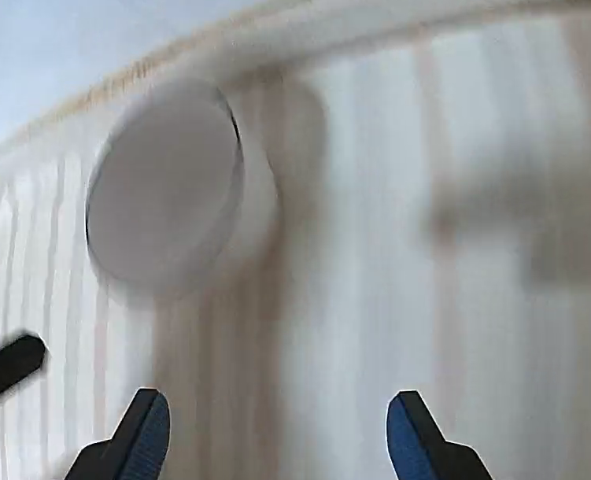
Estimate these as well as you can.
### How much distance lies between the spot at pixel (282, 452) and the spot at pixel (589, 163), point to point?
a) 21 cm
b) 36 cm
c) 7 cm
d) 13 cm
a

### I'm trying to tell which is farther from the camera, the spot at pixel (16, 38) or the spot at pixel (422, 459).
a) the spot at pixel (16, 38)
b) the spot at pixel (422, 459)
a

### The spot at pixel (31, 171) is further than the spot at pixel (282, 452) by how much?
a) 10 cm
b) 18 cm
b

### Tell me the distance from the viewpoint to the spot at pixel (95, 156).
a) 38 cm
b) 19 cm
a

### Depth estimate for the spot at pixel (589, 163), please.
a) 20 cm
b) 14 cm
a

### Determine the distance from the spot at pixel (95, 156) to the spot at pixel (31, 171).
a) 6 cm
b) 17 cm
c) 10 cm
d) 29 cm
c

